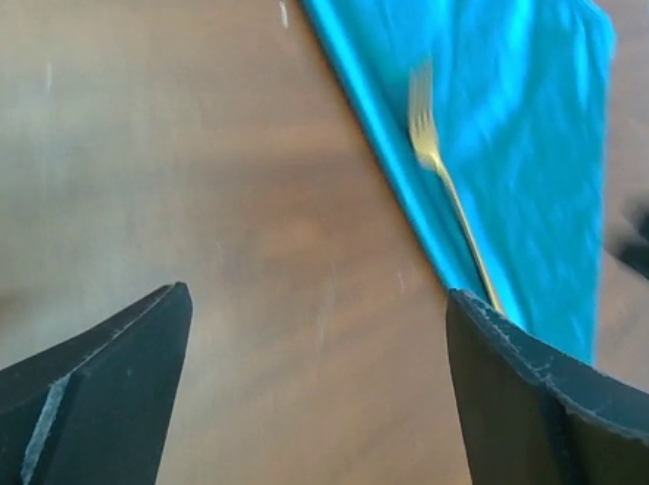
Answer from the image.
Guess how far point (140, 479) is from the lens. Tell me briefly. I'd estimate 119 millimetres.
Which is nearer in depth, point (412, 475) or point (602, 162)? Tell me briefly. Point (412, 475) is closer.
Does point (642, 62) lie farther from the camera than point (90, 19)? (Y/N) Y
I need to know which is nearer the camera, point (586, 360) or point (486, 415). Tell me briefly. Point (486, 415) is closer to the camera.
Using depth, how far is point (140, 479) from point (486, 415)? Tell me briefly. That's roughly 70 millimetres.
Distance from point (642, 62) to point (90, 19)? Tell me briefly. Approximately 564 millimetres.
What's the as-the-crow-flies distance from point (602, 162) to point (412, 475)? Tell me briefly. Approximately 331 millimetres.
